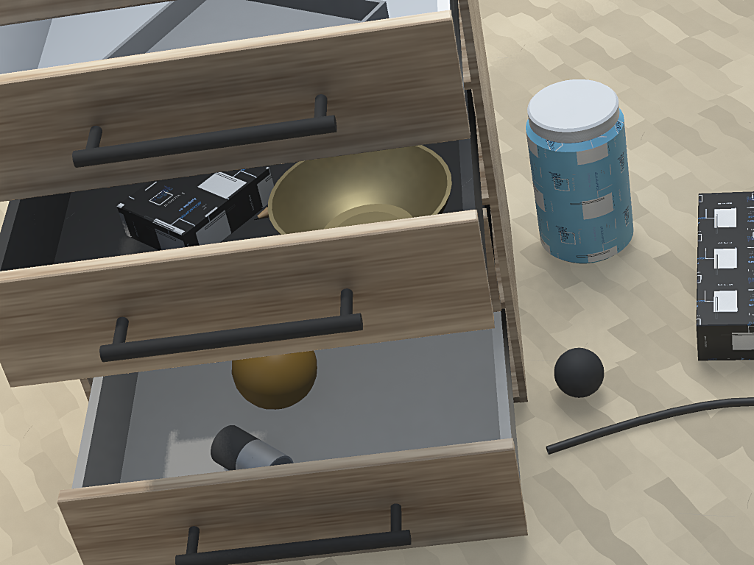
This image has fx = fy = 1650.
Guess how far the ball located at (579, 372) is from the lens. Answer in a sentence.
From the viewpoint of this photo, the ball located at (579, 372) is 1.30 metres away.
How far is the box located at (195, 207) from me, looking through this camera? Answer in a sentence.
From where the picture was taken, the box located at (195, 207) is about 1.20 metres away.
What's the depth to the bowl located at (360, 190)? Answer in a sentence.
The camera is separated from the bowl located at (360, 190) by 1.21 metres.
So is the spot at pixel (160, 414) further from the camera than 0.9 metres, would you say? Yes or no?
Yes
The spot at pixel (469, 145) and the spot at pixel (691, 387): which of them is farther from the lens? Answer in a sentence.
Comparing the spot at pixel (469, 145) with the spot at pixel (691, 387), the object at greater depth is the spot at pixel (691, 387).
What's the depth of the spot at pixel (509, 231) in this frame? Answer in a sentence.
The range from the camera to the spot at pixel (509, 231) is 1.43 metres.
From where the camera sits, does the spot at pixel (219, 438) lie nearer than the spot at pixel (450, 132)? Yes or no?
No
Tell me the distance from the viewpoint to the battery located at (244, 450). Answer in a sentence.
The battery located at (244, 450) lies at roughly 1.28 metres from the camera.
